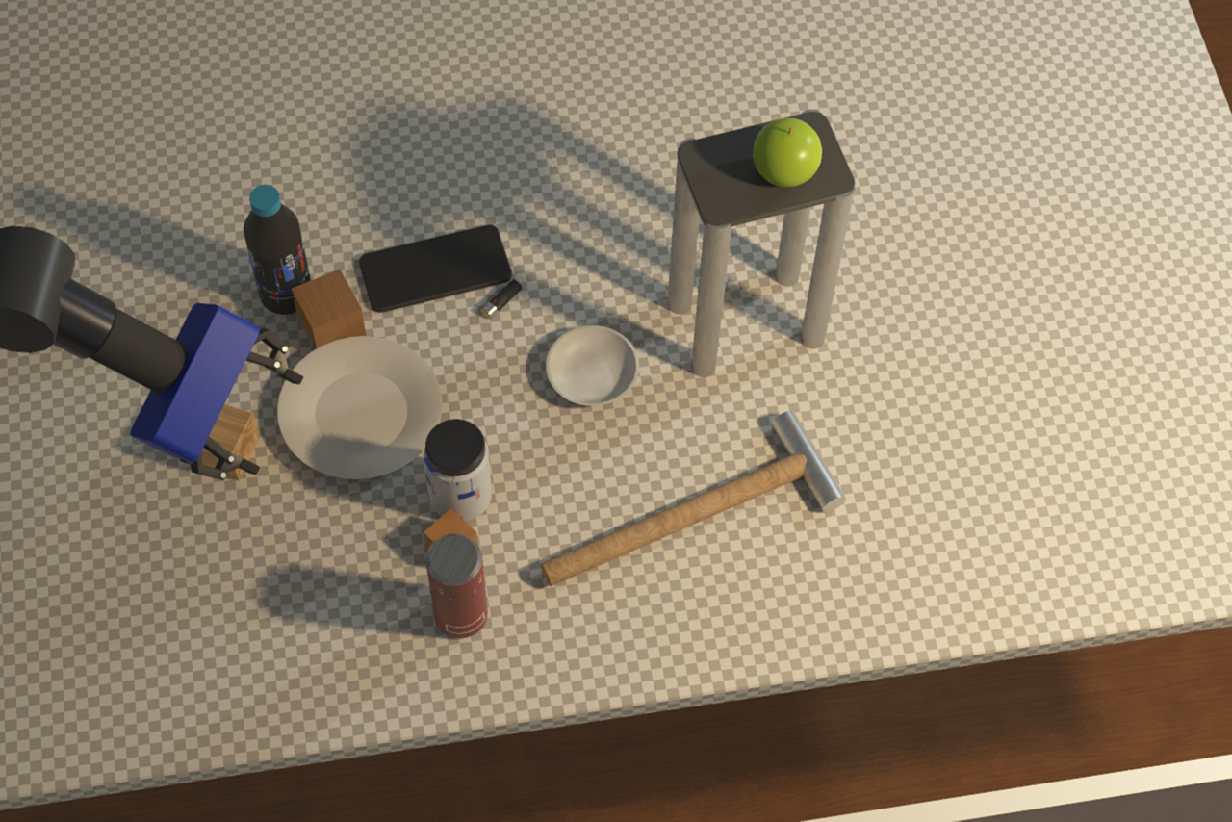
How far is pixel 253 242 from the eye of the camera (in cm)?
211.9

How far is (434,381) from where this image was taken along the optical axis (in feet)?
7.119

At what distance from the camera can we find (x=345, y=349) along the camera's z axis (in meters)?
2.191

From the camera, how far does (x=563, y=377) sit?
2.188m

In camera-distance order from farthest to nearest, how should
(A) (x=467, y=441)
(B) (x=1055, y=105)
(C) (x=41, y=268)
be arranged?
(B) (x=1055, y=105), (A) (x=467, y=441), (C) (x=41, y=268)

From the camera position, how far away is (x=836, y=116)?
236.6 cm

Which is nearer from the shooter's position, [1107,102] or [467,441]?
[467,441]

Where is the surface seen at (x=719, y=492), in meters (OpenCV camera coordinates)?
(0.104, 0.082, 2.103)

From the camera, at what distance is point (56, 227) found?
227.7cm

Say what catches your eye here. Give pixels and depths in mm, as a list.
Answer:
- plate [360, 407]: 2169 mm
- phone [435, 268]: 2249 mm

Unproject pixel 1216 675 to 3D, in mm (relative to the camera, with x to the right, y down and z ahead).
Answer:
(847, 373, 2950)

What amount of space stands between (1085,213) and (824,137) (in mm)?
439

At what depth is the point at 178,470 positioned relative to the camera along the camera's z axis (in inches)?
84.04

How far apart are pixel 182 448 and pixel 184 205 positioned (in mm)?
651

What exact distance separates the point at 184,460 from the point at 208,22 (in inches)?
33.43

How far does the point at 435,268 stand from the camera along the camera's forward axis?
7.379 feet

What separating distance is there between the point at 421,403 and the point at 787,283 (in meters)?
0.417

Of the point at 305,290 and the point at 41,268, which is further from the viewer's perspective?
the point at 305,290
